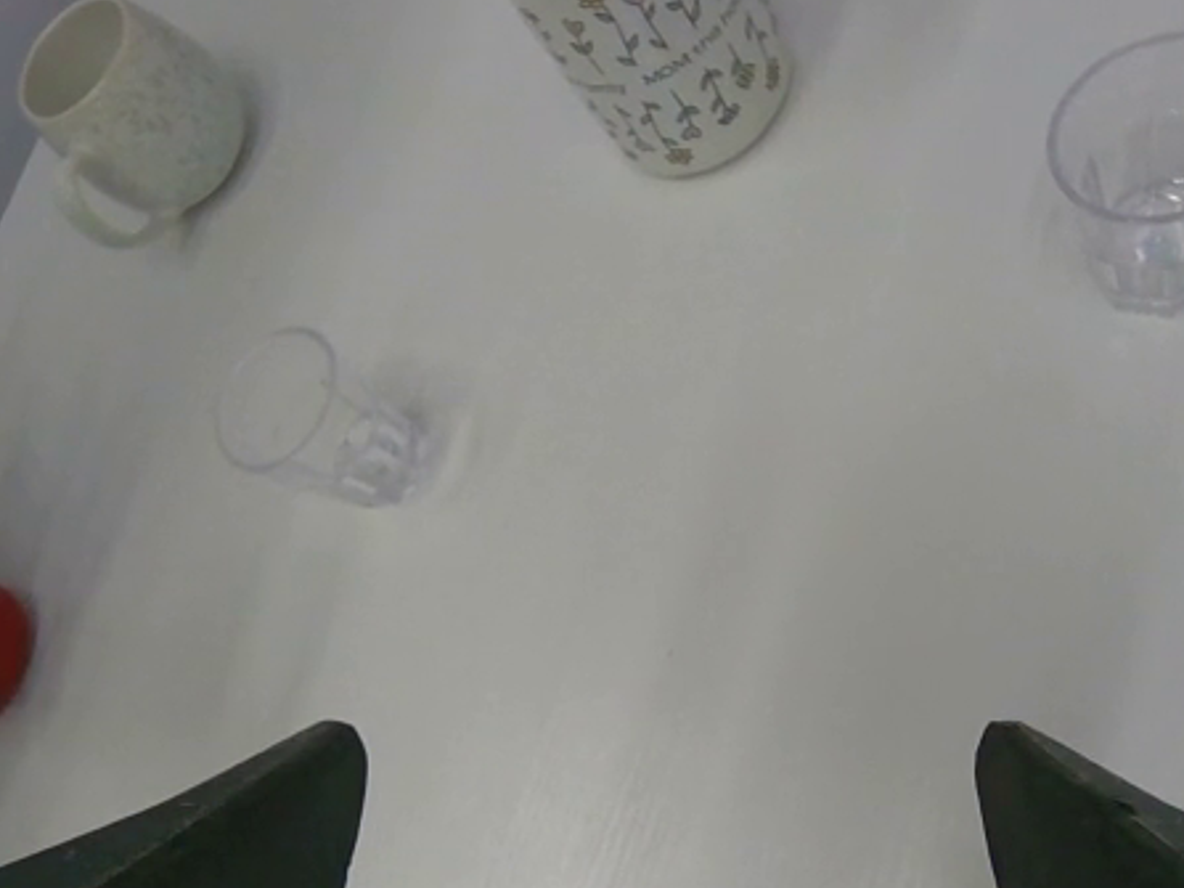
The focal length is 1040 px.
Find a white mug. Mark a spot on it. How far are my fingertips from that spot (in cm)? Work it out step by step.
Where the fingertips would meet: pixel (667, 744), depth ≈ 14.9 cm
White mug: pixel (133, 104), depth ≈ 52.0 cm
Forward = object depth − fingertip depth = 52.0 − 14.9 = 37.1 cm
Right of the fingertips ≈ -28.0 cm
Down from the fingertips ≈ -27.2 cm
Total distance = √(forward² + right² + down²) = √(37.1² + (-28.0)² + (-27.2)²) = 53.9 cm
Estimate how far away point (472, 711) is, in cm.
42.8
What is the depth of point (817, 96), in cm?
43.9
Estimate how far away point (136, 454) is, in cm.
55.8
